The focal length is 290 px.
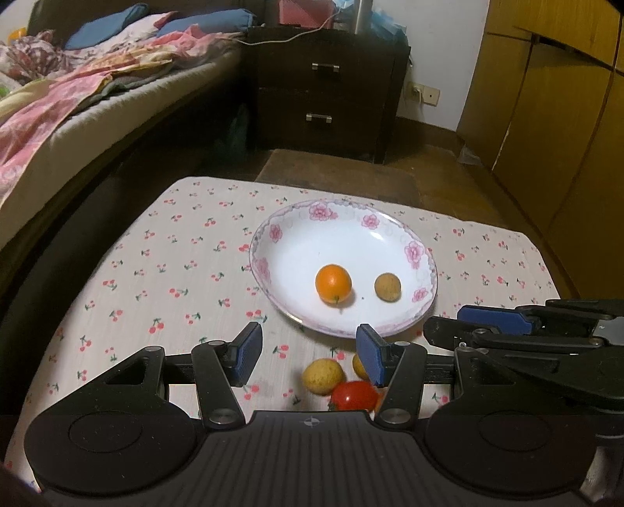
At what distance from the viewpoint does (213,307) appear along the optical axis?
0.842 ft

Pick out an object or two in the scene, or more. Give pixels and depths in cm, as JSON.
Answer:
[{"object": "round orange fruit", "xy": [332, 283], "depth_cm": 25.3}, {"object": "white floral plate", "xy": [273, 269], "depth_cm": 28.1}]

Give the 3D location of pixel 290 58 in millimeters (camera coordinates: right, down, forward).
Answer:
(-72, -690, 809)

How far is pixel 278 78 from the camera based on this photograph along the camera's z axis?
2.840 ft

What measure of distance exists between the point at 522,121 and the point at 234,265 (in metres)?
1.099

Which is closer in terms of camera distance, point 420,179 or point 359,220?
point 359,220

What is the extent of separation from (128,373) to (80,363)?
19.2 cm

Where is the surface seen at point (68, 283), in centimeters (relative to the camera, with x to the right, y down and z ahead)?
(-26.9, 2.3, 24.0)

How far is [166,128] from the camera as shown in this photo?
0.455 m

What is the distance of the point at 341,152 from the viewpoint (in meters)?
1.073

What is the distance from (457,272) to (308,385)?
0.232 meters

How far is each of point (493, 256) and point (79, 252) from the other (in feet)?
1.758

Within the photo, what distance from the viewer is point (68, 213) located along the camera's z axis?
24.2 cm

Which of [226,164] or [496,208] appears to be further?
[496,208]

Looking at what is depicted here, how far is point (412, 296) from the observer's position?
274 mm

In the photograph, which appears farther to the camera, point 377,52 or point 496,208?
point 496,208

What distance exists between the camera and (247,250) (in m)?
0.314

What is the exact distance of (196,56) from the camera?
0.516 meters
